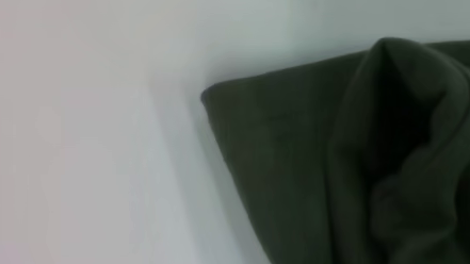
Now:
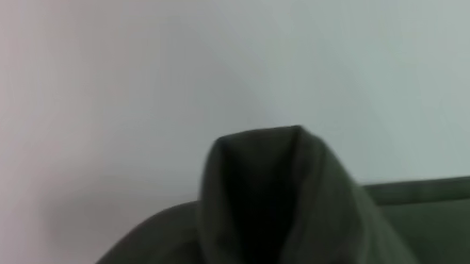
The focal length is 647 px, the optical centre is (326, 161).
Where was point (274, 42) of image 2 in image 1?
out of view
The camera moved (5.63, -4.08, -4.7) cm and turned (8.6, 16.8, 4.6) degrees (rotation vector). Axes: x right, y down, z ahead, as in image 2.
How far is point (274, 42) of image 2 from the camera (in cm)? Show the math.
Match in image 1: out of view, so can't triangulate
Depth ~ 37.7 cm
